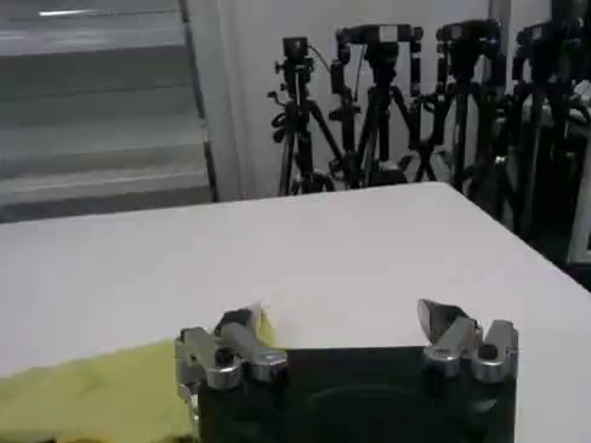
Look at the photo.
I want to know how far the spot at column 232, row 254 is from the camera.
51.1 centimetres, roughly.
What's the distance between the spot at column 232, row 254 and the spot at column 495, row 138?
They're about 101.0 centimetres apart.
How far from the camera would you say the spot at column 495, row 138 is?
Estimated at 118.4 centimetres.
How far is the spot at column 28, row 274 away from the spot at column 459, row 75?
It comes to 122.0 centimetres.
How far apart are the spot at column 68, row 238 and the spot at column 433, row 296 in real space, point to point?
Around 52.6 centimetres, point to point.
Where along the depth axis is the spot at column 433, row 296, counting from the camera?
That's 37.7 centimetres.
